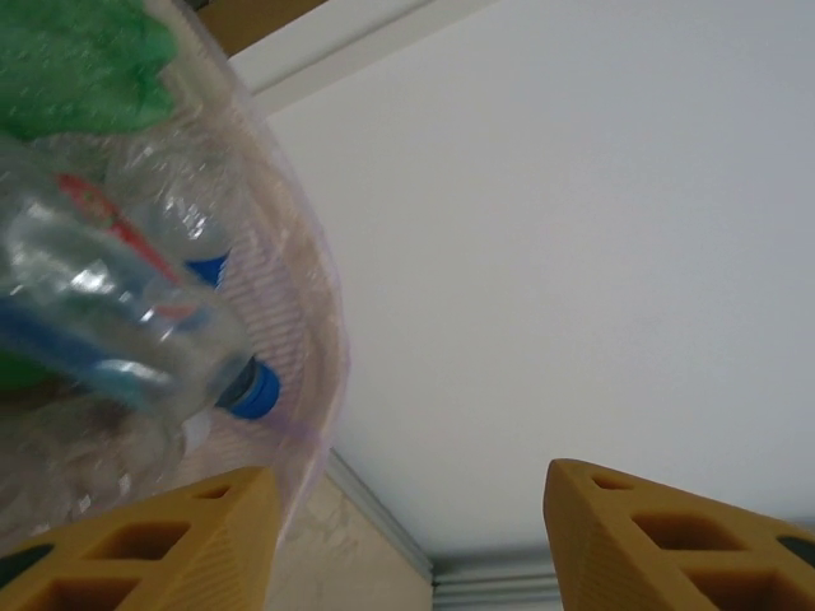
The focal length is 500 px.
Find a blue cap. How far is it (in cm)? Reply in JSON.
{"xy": [259, 400], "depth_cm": 24.5}
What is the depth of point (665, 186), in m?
0.51
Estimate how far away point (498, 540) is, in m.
0.98
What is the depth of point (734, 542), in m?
0.06
